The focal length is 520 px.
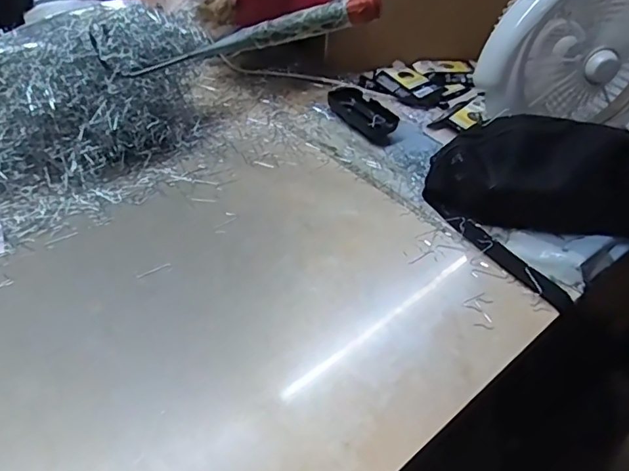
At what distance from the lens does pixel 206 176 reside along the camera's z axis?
608 millimetres

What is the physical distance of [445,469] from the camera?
0.87 m

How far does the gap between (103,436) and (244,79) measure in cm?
57.6

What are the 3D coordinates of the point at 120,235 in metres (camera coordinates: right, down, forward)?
(-0.193, 0.000, 0.519)

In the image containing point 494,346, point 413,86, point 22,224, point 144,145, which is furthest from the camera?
point 413,86

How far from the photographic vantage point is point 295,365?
1.404ft

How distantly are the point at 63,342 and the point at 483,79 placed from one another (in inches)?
21.63

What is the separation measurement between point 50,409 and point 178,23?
17.60 inches

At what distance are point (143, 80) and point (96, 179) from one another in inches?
4.85

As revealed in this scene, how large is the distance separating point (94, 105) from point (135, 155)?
0.223ft

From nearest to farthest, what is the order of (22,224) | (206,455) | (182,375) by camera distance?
(206,455), (182,375), (22,224)

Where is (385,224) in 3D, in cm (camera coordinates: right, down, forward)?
(7.6, -1.2, 55.7)

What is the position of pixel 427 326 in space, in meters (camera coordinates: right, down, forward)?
(0.100, 0.080, 0.457)

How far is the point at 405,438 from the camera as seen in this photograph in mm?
387

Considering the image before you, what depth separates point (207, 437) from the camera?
37.4cm

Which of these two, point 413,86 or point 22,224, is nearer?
point 22,224

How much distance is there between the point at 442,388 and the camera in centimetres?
41.2

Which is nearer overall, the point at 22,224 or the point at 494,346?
the point at 494,346

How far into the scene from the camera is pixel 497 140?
597 millimetres

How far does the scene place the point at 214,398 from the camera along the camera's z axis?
39.7 cm

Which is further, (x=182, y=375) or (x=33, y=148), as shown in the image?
(x=33, y=148)

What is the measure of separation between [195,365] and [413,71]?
587 mm

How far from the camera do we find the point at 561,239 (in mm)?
556
